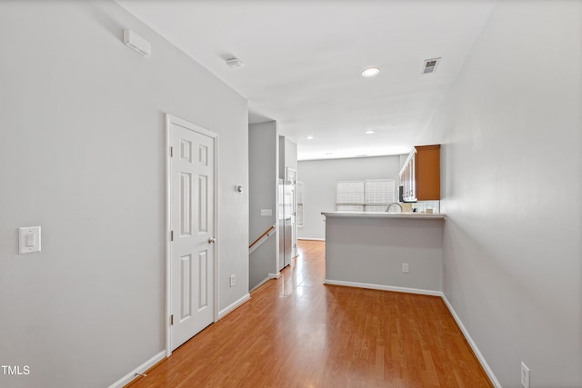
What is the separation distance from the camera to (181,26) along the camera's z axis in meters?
2.20

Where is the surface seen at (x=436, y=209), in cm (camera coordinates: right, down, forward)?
(231, 24, 415)

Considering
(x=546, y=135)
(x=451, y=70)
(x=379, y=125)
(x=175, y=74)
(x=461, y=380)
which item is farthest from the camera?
(x=379, y=125)

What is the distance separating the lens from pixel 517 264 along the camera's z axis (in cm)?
158

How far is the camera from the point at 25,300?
1414mm

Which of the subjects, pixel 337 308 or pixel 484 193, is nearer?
pixel 484 193

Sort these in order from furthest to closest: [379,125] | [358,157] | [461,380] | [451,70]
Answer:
[358,157], [379,125], [451,70], [461,380]

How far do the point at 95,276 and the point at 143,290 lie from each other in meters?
0.44

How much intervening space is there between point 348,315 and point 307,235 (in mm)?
6077

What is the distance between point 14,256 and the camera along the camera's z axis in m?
1.38

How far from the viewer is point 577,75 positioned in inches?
43.3

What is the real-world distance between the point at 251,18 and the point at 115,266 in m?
2.16

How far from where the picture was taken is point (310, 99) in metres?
3.77

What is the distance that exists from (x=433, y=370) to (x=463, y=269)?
42.8 inches

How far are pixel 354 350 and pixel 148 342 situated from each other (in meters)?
1.80

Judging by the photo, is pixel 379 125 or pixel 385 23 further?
pixel 379 125

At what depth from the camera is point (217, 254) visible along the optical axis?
3.05 m

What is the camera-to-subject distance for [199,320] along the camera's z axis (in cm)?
277

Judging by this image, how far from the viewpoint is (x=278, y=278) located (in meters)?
4.78

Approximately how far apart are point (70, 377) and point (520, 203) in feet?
9.54

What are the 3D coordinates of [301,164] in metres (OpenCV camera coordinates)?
(0.38, -1.05, 9.48)

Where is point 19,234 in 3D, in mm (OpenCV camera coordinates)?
(-1445, 218, 1395)

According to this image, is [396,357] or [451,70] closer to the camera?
[396,357]
